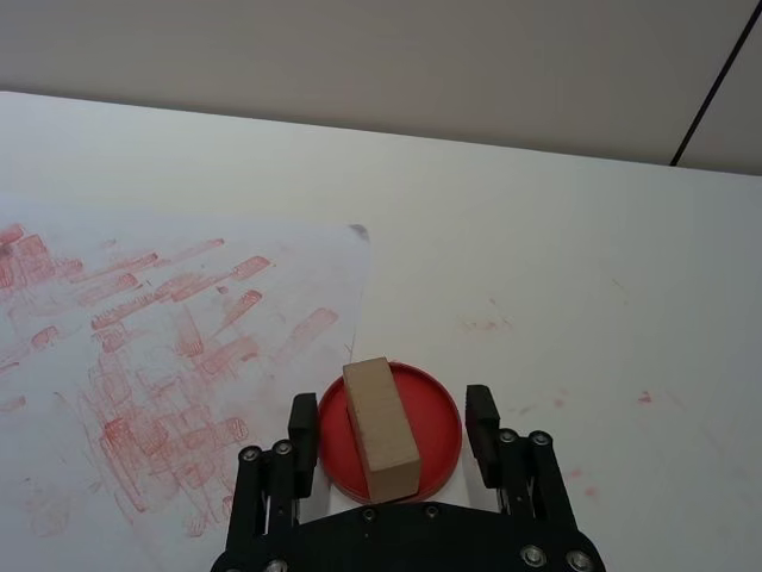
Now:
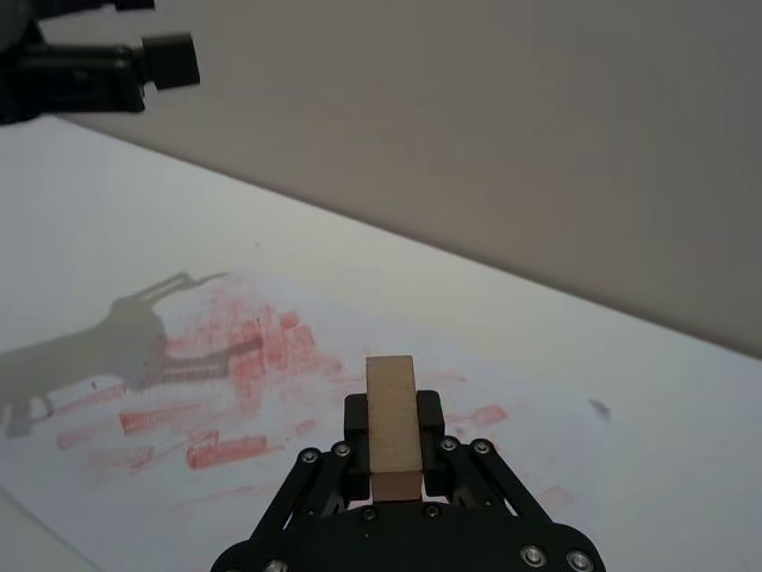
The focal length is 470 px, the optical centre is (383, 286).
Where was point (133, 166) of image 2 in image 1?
out of view
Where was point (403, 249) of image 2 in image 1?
[145, 134]
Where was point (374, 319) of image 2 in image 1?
[116, 210]
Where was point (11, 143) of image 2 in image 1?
out of view
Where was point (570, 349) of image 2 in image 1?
[331, 187]
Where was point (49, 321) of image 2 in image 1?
out of view
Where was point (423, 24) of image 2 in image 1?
out of view
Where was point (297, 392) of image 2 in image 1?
[29, 304]
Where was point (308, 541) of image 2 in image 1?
on the gripper
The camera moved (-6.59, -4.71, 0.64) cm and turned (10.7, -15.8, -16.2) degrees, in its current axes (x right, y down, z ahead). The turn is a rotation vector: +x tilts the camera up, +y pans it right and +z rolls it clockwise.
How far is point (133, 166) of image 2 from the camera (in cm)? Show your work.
Match in image 1: out of view, so can't triangulate
Depth ≈ 48.3 cm
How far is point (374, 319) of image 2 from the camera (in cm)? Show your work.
Match in image 1: (116, 210)
Lens distortion: small
Corrected for the turn = (116, 210) rotated by (-10.7, 15.8, 16.2) degrees = (286, 255)
Shift in x = 286 - 374 = -88 px
Pixels from centre = 286 - 383 = -97 px
Depth = (focal length · move right - pixels from centre · move ahead) / shift = (470 · (-6.59) - (-97) · 0.64) / (-88) = (-3097.3 - (-62.08)) / (-88) = -3035.22 / (-88) = 34.5 cm
